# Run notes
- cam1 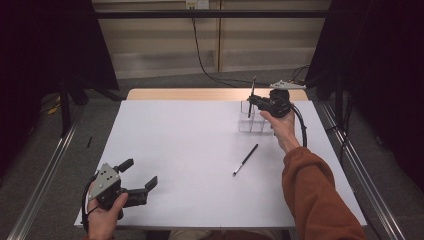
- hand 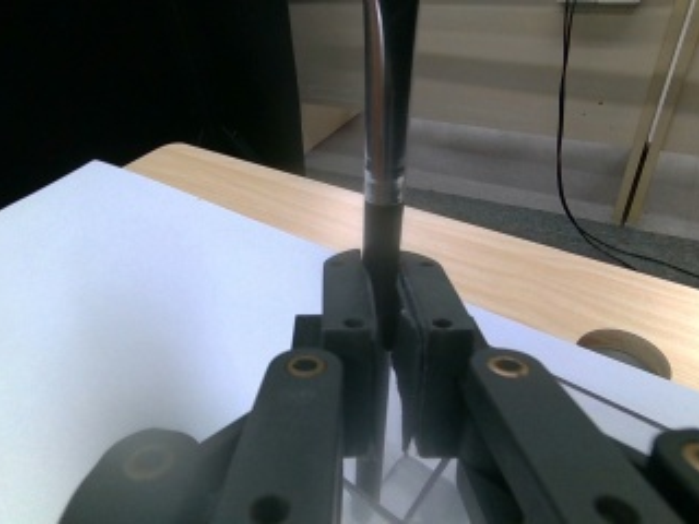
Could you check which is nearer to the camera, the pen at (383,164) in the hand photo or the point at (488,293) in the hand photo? The pen at (383,164) in the hand photo
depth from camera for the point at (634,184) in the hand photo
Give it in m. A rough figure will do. About 1.31 m
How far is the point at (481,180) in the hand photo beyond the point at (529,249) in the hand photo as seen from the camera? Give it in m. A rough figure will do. About 1.26 m
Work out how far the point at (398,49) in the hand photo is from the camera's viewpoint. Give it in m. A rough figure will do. About 0.07 m
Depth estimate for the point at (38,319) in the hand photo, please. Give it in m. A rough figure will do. About 0.33 m
